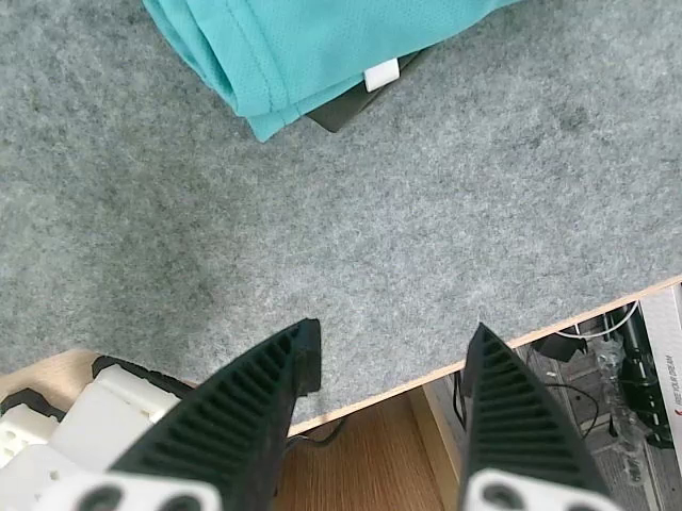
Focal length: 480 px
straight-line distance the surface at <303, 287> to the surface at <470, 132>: 110 mm
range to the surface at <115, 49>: 199 mm
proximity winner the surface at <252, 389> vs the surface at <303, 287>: the surface at <252, 389>
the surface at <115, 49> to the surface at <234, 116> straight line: 54 mm
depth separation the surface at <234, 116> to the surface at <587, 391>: 928 mm
